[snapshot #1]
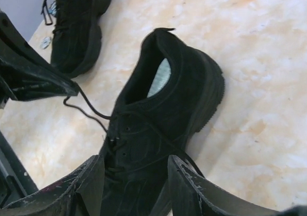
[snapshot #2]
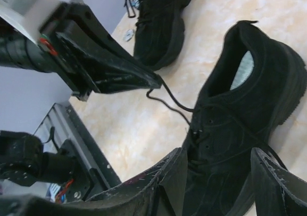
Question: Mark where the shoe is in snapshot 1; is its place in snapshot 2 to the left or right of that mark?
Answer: Right

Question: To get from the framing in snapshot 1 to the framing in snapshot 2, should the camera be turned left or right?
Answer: Left

